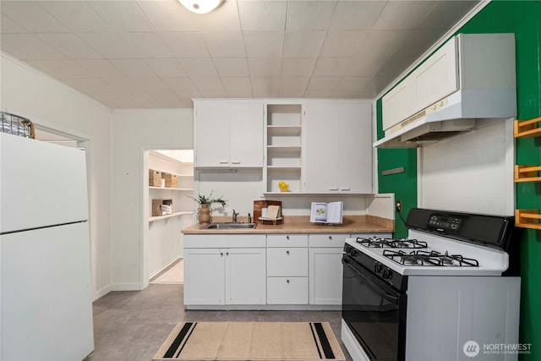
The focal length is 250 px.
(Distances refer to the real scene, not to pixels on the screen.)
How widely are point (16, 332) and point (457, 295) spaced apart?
2.49 meters

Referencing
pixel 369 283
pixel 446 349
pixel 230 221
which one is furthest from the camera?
pixel 230 221

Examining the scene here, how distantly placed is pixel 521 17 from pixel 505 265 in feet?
4.42

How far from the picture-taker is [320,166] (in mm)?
3135

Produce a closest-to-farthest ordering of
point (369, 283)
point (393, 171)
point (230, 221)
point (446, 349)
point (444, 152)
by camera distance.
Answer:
point (446, 349), point (369, 283), point (444, 152), point (393, 171), point (230, 221)

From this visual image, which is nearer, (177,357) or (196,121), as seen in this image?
(177,357)

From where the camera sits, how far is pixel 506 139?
1.43 meters

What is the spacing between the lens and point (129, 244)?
11.5 ft

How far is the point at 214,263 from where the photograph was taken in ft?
9.12

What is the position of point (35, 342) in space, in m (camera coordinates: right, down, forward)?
(-1.45, 1.00, 1.54)

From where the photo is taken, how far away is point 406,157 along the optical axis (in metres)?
2.47

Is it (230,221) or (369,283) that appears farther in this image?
(230,221)

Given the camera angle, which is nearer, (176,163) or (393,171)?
(393,171)

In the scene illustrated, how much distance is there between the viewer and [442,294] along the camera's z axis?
4.42ft

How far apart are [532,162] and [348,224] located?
2.10 meters

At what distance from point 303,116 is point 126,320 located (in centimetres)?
305

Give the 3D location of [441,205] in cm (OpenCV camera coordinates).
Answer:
(137, 20, 200)

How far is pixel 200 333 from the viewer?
2359 mm

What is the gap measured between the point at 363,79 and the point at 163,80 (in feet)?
6.97

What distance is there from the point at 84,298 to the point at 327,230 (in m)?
2.26

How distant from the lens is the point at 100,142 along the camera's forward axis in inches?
130

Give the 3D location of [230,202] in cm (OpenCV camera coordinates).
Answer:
(-56, 31, 347)

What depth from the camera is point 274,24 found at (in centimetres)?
179
